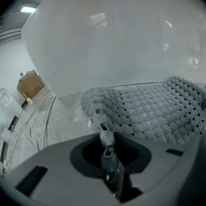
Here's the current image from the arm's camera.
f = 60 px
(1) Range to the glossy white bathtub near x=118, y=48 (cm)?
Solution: 17.1 cm.
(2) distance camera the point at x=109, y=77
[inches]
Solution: 10.4 in.
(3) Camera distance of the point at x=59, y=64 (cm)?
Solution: 23.5 cm.
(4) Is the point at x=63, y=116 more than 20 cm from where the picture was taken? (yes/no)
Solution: Yes.
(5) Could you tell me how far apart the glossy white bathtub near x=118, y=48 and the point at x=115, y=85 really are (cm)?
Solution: 16.2 cm.
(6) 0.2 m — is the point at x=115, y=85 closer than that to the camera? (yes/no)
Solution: No.
